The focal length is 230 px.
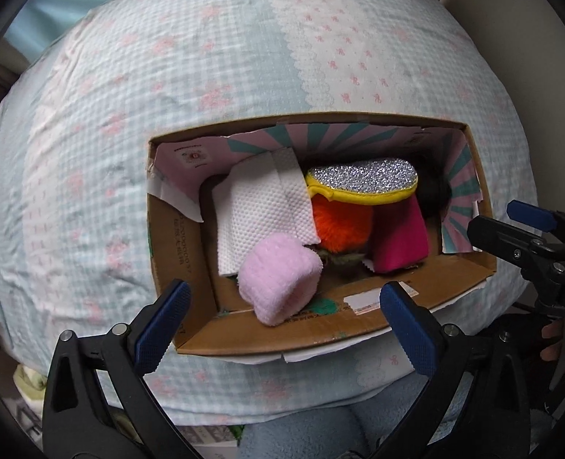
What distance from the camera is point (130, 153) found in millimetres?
240

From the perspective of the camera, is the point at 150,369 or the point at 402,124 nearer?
the point at 150,369

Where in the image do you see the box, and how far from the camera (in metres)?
(323,323), 0.167 metres

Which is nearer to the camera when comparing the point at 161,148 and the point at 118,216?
the point at 161,148

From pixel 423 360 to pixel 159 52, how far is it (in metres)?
0.455

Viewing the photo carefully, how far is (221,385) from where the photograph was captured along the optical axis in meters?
0.240

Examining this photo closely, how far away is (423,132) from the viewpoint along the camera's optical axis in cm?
17.8

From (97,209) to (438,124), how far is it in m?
0.427

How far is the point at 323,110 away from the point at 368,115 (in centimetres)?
11.7

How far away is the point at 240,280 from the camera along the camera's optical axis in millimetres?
181

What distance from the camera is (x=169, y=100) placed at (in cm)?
24.1

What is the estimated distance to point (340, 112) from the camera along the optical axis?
155mm

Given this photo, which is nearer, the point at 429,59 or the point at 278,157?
the point at 278,157

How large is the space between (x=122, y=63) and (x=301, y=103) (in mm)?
330

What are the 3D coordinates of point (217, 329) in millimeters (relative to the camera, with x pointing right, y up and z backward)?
(-58, -89, -181)

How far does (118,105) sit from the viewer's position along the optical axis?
9.30 inches

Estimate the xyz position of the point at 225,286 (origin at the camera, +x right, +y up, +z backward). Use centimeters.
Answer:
(-6.3, -6.3, -23.8)

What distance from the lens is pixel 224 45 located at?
0.246m
